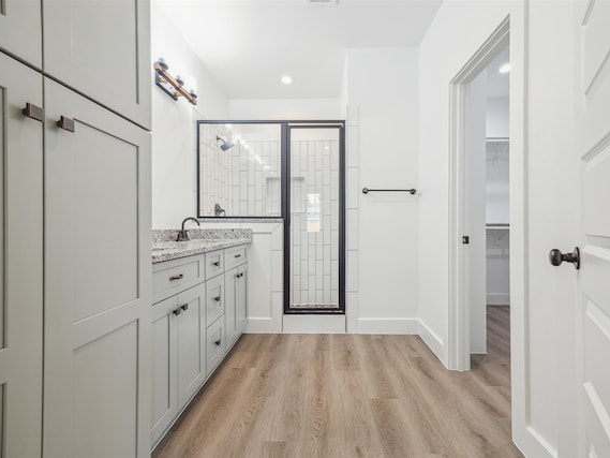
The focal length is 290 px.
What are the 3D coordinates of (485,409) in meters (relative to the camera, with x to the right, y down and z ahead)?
(0.97, 0.97, 1.54)

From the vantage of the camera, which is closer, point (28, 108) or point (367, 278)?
point (28, 108)

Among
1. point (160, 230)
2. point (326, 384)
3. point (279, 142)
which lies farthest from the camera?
point (279, 142)

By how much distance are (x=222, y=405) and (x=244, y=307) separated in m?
1.09

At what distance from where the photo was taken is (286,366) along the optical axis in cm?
209

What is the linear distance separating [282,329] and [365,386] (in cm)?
114

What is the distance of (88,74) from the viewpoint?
77cm

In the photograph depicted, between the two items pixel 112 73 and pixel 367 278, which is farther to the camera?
pixel 367 278

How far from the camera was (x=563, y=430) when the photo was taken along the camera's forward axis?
38.3 inches

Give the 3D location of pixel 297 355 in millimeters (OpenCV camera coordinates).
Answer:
(-52, 969, 2266)

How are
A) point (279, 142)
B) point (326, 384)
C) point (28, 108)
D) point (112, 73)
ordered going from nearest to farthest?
point (28, 108) → point (112, 73) → point (326, 384) → point (279, 142)

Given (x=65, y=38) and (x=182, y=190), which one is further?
(x=182, y=190)

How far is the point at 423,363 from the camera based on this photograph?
6.86 feet

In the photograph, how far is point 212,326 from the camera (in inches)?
74.9

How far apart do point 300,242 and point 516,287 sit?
1958 mm

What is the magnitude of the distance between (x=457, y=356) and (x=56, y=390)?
2109mm

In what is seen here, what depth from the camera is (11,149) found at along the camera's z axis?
59 centimetres

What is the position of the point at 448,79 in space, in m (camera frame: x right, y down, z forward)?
(1.02, -1.05, 2.04)

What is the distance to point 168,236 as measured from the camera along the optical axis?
243cm

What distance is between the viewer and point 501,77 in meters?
3.11

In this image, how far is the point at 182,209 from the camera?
2.67m

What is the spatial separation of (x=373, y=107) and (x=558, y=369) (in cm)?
235

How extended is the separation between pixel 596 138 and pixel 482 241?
188 cm
